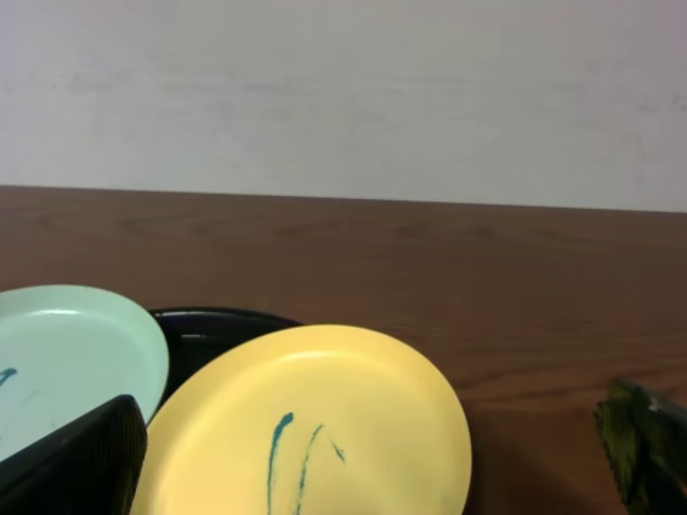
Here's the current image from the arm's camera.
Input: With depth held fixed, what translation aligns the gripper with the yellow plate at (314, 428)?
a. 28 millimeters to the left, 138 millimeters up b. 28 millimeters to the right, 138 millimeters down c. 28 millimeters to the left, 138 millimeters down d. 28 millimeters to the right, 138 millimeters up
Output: c.
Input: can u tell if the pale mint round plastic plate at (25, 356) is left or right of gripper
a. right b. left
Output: b.
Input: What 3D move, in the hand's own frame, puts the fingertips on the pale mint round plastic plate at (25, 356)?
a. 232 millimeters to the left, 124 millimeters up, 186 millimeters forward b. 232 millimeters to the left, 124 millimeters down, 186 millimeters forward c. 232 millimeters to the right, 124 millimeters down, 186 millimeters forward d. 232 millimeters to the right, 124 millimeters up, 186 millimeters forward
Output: b.
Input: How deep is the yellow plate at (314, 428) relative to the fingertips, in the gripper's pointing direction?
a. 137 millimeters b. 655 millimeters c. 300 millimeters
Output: a.
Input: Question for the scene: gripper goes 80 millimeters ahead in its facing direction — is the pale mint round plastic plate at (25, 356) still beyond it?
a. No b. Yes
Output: b.
